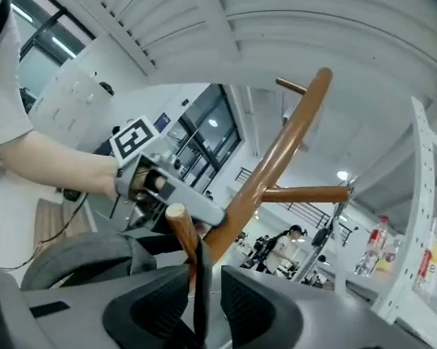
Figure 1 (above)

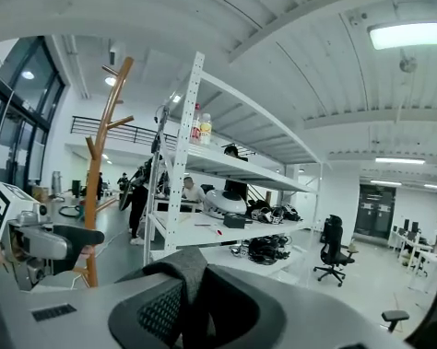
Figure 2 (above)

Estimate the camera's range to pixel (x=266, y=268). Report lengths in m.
1.11
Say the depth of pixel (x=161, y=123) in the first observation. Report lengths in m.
2.83
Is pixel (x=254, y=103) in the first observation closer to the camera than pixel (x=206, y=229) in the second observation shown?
no
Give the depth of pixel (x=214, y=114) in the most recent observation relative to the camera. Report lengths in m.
1.10
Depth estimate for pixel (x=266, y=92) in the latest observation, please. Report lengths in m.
2.08
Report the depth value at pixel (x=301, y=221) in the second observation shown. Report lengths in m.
1.64
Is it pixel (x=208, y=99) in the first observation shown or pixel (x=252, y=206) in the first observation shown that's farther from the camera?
pixel (x=208, y=99) in the first observation shown
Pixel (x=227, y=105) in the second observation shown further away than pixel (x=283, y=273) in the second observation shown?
no
